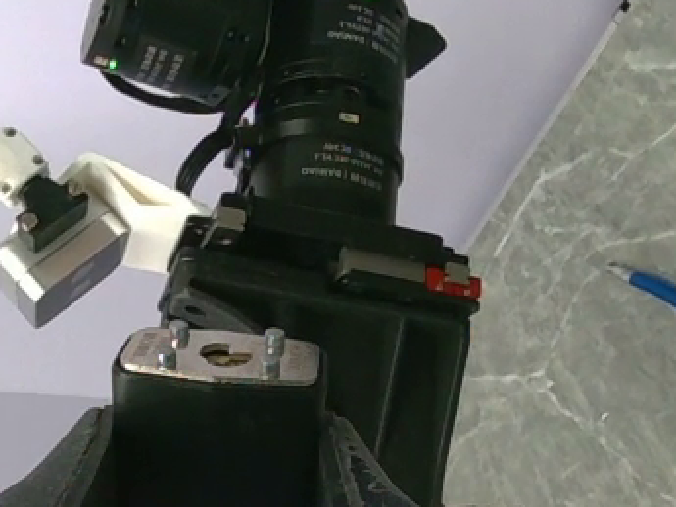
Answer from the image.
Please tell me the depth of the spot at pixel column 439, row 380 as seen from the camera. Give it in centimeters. It's about 29.2 cm away.
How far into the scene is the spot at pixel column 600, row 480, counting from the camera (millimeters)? Somewhere near 693 mm.
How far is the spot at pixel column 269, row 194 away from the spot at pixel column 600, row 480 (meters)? approx 0.505 m
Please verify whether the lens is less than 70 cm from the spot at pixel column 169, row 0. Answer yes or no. Yes
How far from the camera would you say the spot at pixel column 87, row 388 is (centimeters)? 100.5 cm, roughly.
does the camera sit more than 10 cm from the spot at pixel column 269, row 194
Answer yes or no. Yes
